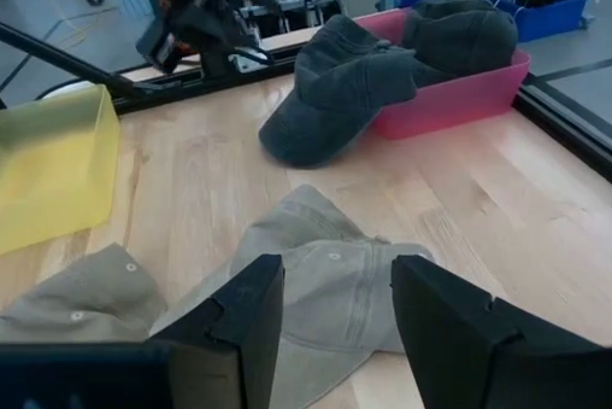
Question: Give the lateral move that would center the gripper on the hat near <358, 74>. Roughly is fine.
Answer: right by 5 centimeters

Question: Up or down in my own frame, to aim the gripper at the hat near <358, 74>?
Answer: up

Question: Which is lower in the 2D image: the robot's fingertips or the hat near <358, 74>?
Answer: the robot's fingertips

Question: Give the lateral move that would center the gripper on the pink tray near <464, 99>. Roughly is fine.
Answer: right by 19 centimeters

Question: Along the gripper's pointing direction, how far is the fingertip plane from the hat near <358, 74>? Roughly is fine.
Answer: about 32 centimeters

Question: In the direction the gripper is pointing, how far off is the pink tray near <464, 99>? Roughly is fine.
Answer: about 38 centimeters

